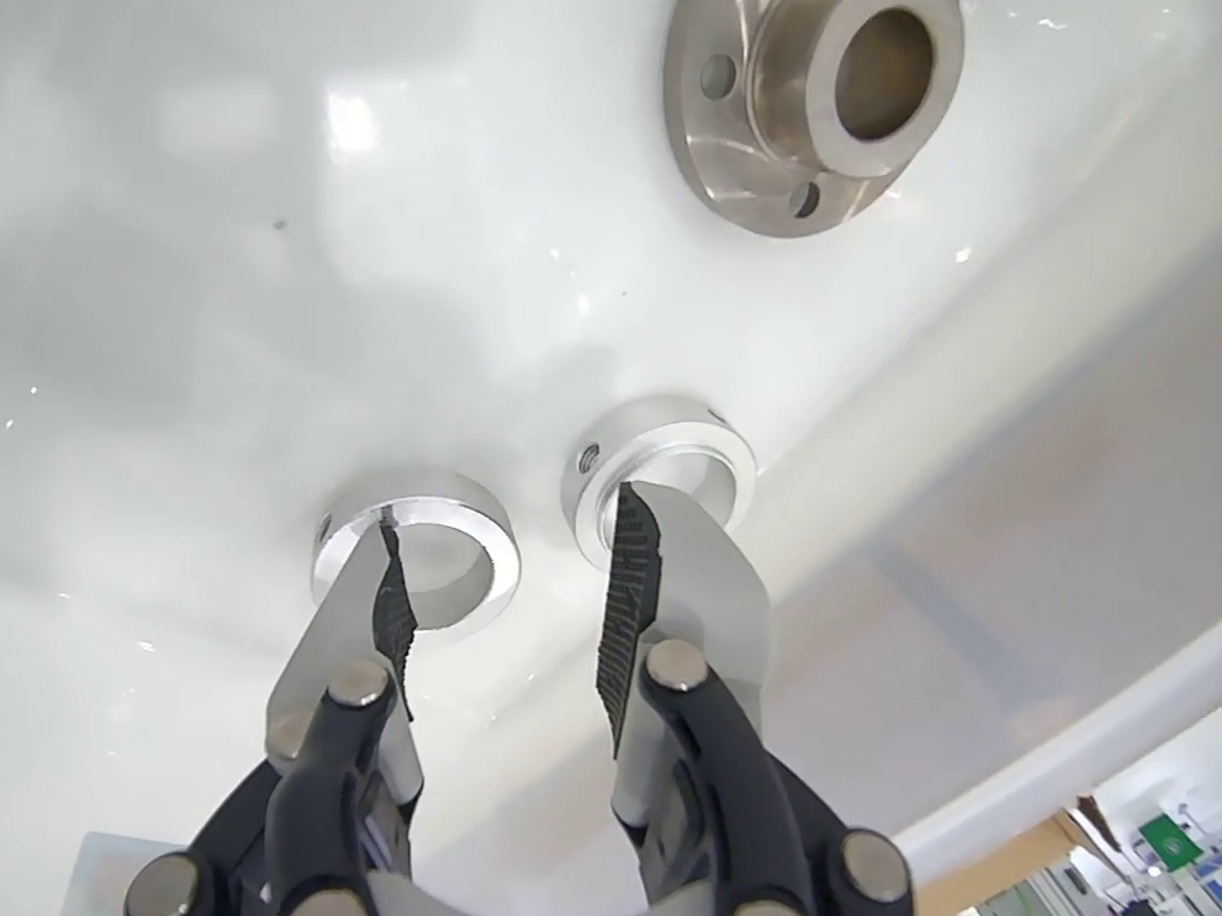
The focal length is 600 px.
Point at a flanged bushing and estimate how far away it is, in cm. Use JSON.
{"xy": [733, 120], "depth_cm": 9.8}
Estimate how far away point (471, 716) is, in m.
0.209
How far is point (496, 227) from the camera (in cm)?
10.8
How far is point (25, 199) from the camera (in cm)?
8.7
